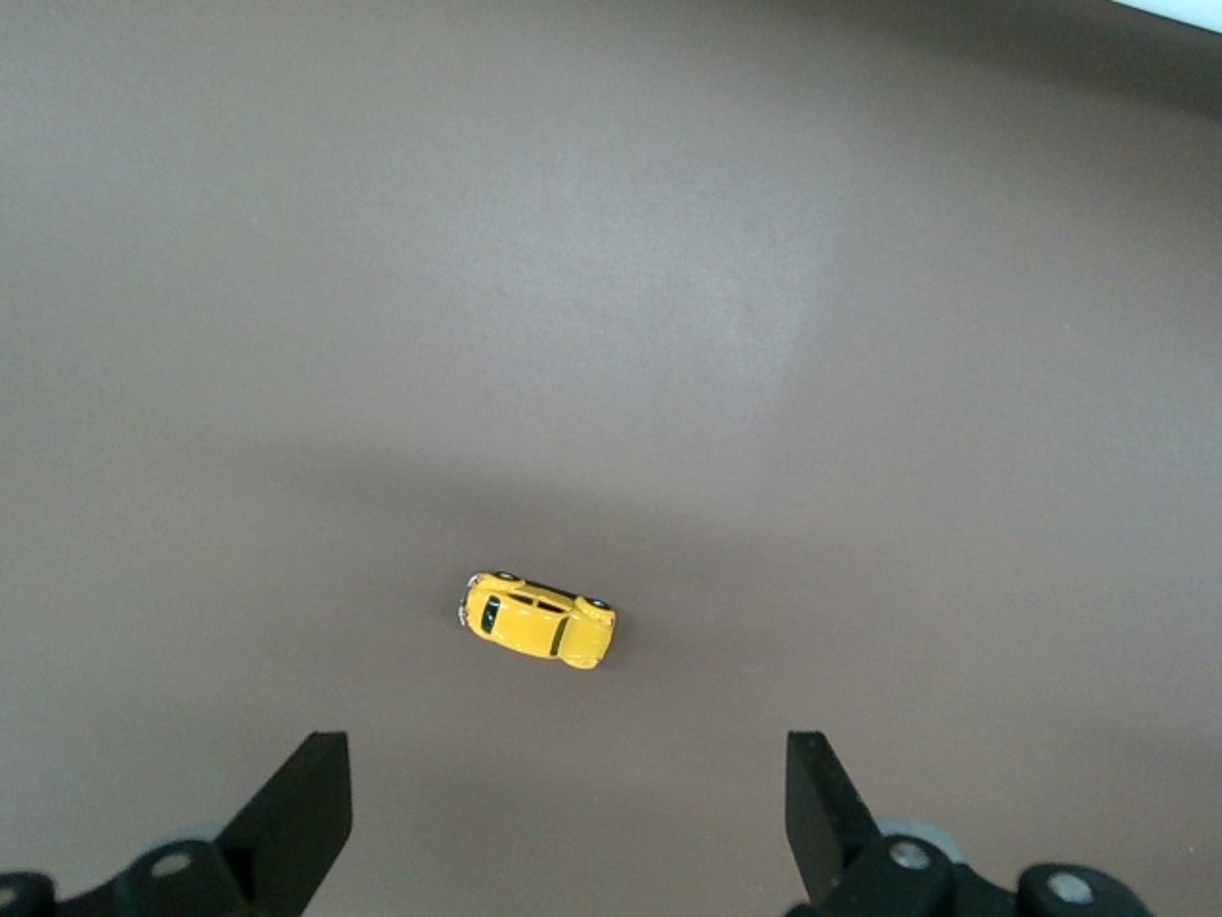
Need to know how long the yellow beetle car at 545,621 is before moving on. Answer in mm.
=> 108 mm
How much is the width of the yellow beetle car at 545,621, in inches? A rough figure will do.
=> 2 in
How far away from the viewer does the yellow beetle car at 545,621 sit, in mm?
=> 505 mm
